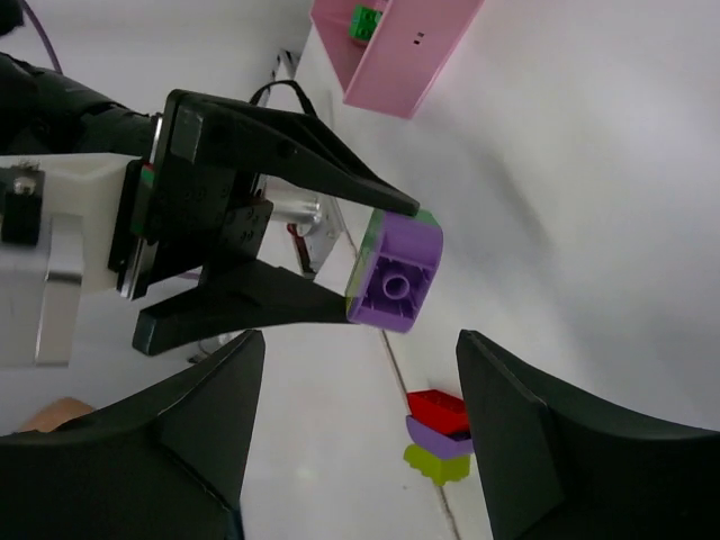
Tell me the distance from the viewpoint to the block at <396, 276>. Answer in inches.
8.4 in from the camera.
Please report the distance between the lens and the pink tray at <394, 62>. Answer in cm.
About 38.1 cm from the camera.
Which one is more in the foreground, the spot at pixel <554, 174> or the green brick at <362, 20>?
The spot at pixel <554, 174> is closer to the camera.
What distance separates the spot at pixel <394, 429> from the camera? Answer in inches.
17.0 in, roughly.
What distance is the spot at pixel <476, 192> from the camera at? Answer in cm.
Looks like 35.6 cm.
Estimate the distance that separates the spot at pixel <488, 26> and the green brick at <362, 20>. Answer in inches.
Roughly 6.5 in.
